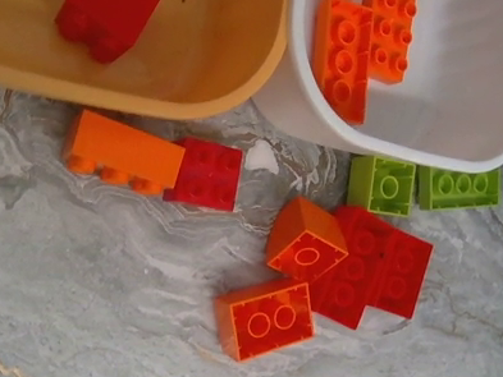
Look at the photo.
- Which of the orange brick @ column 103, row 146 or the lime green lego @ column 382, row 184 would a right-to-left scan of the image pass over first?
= the lime green lego
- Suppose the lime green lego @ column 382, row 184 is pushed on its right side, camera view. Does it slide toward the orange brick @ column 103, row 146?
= yes
